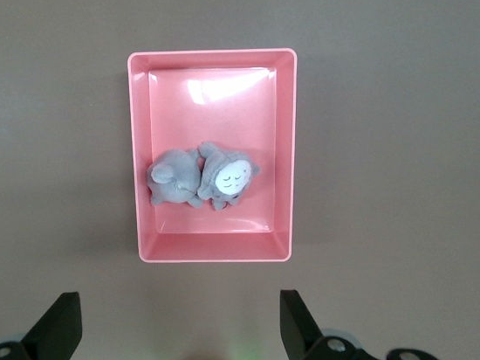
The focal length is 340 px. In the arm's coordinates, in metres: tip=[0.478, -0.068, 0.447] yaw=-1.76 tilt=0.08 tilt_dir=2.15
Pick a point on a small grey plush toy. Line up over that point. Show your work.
Small grey plush toy: at (229, 171)
Where the gripper would land: (208, 168)
Gap right in the picture ≈ 0.033 m
Gap up in the picture ≈ -0.004 m
Picture right, in the arm's axes = (cos(yaw), sin(yaw)) = (cos(-1.76), sin(-1.76)) = (-0.188, -0.982)
Picture up, in the arm's axes = (-sin(yaw), cos(yaw)) = (0.982, -0.188)
Move = gap right × picture right + gap up × picture up = 0.033 × (-0.188, -0.982) + (-0.004) × (0.982, -0.188) = (-0.010, -0.032) m
New position = tip + move = (0.478, -0.068) + (-0.010, -0.032) = (0.468, -0.100) m
Length of the move = √((-0.010)² + (-0.032)²) = 0.034 m
Lined up already (within 0.02 m)? 0.034 ≥ 0.02, so no
